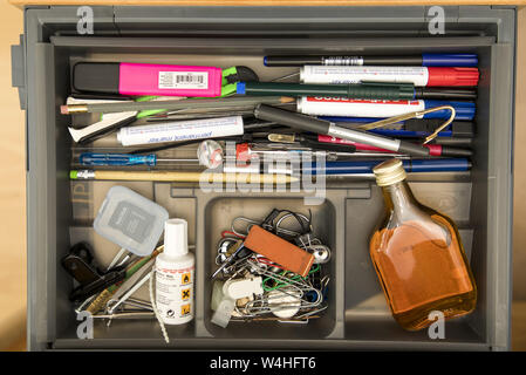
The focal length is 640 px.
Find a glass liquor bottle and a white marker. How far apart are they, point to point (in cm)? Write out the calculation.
Glass liquor bottle: pixel (418, 256), depth: about 47.5 cm
White marker: pixel (182, 130), depth: about 47.9 cm
Gap across the image: about 19.8 cm
Depth gap = 47.9 - 47.5 = 0.4 cm
Total distance = sqrt(gap across the image^2 + depth gap^2) = sqrt(19.8^2 + 0.4^2) = 19.8 cm
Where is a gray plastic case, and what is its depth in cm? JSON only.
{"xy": [217, 210], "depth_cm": 50.3}
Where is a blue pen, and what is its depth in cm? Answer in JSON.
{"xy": [407, 165], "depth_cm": 48.3}
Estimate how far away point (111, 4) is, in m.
0.45
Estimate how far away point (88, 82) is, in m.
0.47
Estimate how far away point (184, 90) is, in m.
0.47
